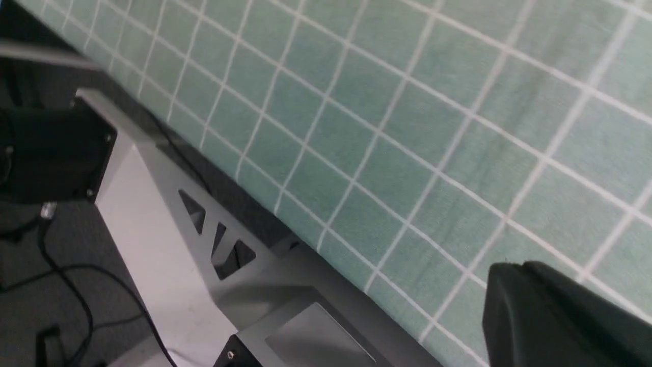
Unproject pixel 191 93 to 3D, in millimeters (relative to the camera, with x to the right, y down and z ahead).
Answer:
(-125, -85, 401)

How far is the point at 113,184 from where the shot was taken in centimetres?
50.0

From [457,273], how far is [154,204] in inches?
13.28

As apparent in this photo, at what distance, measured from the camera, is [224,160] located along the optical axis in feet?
1.26

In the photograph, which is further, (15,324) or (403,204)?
(15,324)

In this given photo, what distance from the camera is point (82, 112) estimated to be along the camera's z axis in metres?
0.48

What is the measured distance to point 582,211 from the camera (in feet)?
0.80

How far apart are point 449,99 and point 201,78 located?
0.22 m

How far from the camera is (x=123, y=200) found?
50.4 cm

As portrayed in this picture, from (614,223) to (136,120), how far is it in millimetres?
440

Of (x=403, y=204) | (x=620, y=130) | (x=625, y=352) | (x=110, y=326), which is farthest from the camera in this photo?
(x=110, y=326)

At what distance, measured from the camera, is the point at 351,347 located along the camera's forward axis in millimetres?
526

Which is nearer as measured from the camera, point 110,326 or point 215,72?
point 215,72

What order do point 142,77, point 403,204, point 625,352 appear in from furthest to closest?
point 142,77 > point 403,204 > point 625,352

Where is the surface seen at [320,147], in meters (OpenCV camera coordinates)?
(-0.011, -0.032, 0.332)

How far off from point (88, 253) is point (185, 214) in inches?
58.25

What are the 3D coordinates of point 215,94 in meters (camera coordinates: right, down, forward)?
(-0.100, -0.081, 0.385)

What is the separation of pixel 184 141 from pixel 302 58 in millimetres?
166

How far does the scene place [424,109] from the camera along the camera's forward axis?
0.29 metres

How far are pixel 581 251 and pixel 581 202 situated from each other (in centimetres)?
2.6

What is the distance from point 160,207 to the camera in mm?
487

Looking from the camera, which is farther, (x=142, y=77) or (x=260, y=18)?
(x=142, y=77)

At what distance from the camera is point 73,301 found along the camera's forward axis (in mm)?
1843
